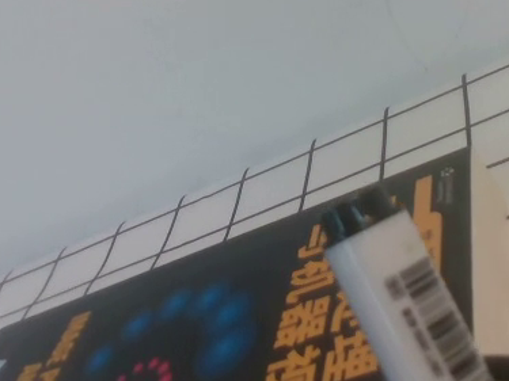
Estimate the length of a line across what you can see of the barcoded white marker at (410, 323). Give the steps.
Real size ≈ 1.5 cm
Edge pixels: (371, 343), (454, 302)
Size in the image = √((454 - 371)² + (343 - 302)²) = 93 px
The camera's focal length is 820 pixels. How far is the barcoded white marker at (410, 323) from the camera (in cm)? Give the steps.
Depth = focal length × real size / size in the image = 820 × 1.5 / 93 = 13.2 cm
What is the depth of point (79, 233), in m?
0.56
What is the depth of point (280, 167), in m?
0.49
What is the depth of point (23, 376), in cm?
38.0
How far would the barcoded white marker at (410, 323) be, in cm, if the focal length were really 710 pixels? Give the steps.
Depth = focal length × real size / size in the image = 710 × 1.5 / 93 = 11.5 cm
